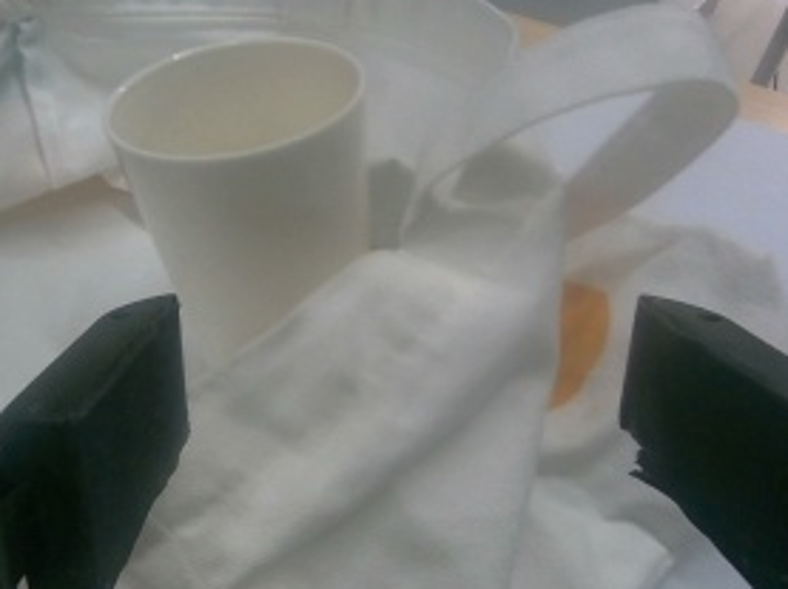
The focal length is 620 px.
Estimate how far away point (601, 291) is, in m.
0.206
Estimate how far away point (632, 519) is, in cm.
18.6
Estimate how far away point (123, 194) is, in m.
0.294
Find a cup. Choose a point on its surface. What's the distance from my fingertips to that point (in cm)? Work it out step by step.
Where the fingertips would meet: at (397, 334), depth ≈ 11.2 cm
Cup: at (246, 189), depth ≈ 14.9 cm
Ahead = object depth − fingertip depth = 14.9 − 11.2 = 3.7 cm
Right of the fingertips ≈ -3.4 cm
Down from the fingertips ≈ -3.3 cm
Straight-line distance = √(ahead² + right² + down²) = √(3.7² + (-3.4)² + (-3.3)²) = 6.0 cm
